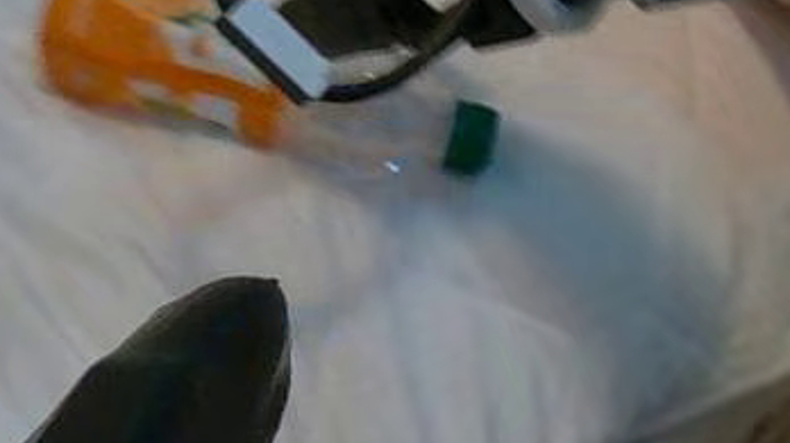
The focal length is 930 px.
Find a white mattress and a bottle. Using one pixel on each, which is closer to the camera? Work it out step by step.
White mattress: at (713, 178), depth ≈ 43.3 cm
Bottle: at (128, 37), depth ≈ 34.3 cm
Comparison: 34.3 < 43.3
Closer to the camera: bottle
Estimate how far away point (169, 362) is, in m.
0.077
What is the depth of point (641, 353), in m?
0.387
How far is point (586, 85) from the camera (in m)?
0.429
